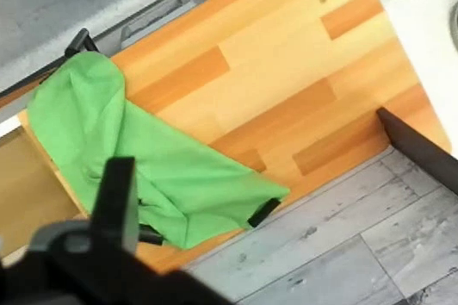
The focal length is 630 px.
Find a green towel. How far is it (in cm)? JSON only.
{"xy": [201, 191], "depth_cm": 69.2}
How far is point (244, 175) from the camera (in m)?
0.693
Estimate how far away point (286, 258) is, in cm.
62.2
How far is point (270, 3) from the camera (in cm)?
66.0
